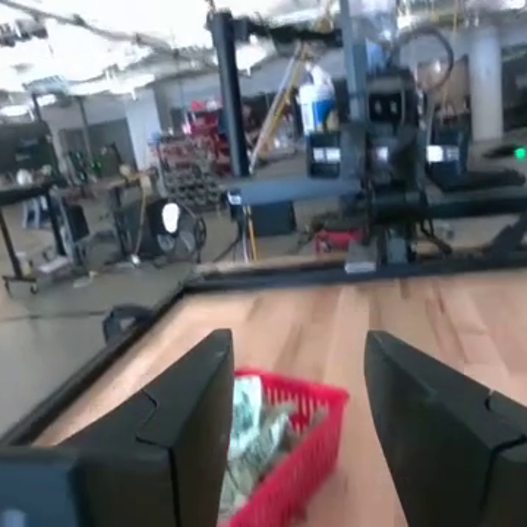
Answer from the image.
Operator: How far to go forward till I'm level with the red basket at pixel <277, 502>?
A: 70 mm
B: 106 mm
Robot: B
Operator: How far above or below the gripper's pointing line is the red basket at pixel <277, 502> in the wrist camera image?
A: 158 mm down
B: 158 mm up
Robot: A
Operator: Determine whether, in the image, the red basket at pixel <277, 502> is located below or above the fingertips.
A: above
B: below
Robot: B
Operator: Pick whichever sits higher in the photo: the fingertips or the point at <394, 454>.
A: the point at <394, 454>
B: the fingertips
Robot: B
